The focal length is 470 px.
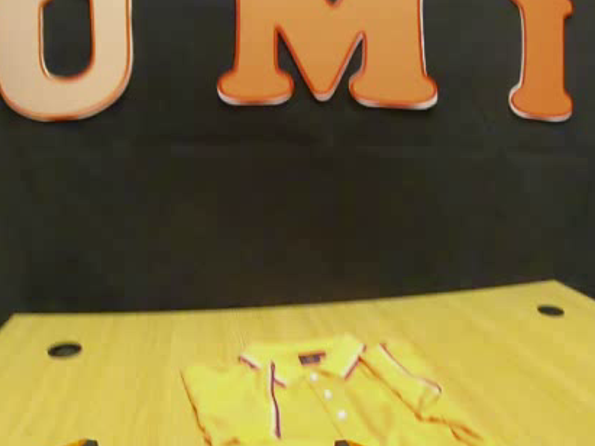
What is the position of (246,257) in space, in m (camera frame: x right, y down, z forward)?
(-0.088, 0.068, 0.808)

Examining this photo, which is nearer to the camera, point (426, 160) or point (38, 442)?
point (38, 442)

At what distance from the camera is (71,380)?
532mm

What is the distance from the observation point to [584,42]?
0.770 meters

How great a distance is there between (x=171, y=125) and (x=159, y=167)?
0.083 m

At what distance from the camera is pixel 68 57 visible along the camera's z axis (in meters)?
0.676

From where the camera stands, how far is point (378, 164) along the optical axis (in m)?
0.791

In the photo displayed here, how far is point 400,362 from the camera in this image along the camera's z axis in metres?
0.593

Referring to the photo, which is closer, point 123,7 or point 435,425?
point 435,425

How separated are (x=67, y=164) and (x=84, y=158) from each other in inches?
1.36

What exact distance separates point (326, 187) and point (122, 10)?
0.491 m

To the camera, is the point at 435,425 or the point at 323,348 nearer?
the point at 435,425

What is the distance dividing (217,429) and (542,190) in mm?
779

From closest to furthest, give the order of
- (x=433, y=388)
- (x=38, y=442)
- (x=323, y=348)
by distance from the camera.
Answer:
1. (x=38, y=442)
2. (x=433, y=388)
3. (x=323, y=348)

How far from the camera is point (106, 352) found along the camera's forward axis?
2.060 ft

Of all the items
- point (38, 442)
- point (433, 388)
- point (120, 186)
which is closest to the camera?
point (38, 442)

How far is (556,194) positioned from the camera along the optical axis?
85.4 cm

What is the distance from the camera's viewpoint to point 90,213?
2.457ft

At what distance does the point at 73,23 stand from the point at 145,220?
1.380 ft

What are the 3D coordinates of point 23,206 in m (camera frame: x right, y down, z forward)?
(-0.487, -0.040, 0.727)

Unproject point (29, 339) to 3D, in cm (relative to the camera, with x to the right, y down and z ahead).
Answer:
(-43.6, 21.8, 64.8)

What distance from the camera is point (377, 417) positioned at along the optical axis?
46.7cm

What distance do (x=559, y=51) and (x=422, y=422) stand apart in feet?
2.633
